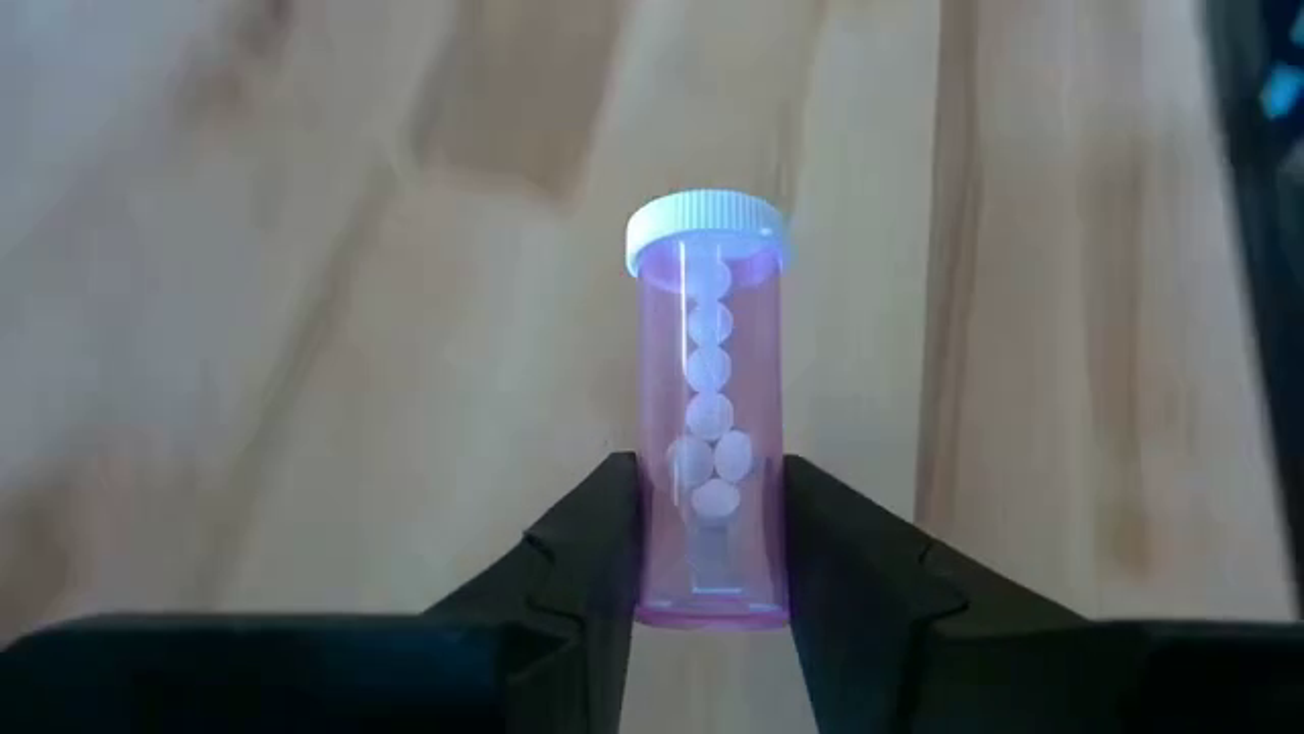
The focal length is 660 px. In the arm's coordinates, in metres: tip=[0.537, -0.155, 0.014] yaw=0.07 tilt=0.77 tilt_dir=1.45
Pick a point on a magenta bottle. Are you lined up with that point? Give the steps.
Magenta bottle: at (712, 416)
Where the gripper would land, going straight down: (717, 487)
Error right in the picture ≈ -0.006 m
Error up in the picture ≈ 0.006 m
Picture right, in the arm's axes = (cos(yaw), sin(yaw)) = (cos(0.07), sin(0.07)) = (0.998, 0.070)
Picture up, in the arm's axes = (-sin(yaw), cos(yaw)) = (-0.070, 0.998)
Move = error right × picture right + error up × picture up = -0.006 × (0.998, 0.070) + 0.006 × (-0.070, 0.998) = (-0.006, 0.006) m
Target = tip + move = (0.537, -0.155) + (-0.006, 0.006) = (0.531, -0.149) m
Length of the move = √((-0.006)² + 0.006²) = 0.008 m
Lined up (within 0.02 m)? 0.008 < 0.02, so yes
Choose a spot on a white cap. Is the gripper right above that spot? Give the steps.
White cap: at (708, 221)
Where the gripper would land, going straight down: (717, 487)
Error right in the picture ≈ -0.008 m
Error up in the picture ≈ 0.034 m
Picture right, in the arm's axes = (cos(yaw), sin(yaw)) = (cos(0.07), sin(0.07)) = (0.998, 0.070)
Picture up, in the arm's axes = (-sin(yaw), cos(yaw)) = (-0.070, 0.998)
Move = error right × picture right + error up × picture up = -0.008 × (0.998, 0.070) + 0.034 × (-0.070, 0.998) = (-0.010, 0.033) m
Target = tip + move = (0.537, -0.155) + (-0.010, 0.033) = (0.527, -0.122) m
Length of the move = √((-0.010)² + 0.033²) = 0.034 m
Lined up (within 0.02 m)? 0.034 ≥ 0.02, so no
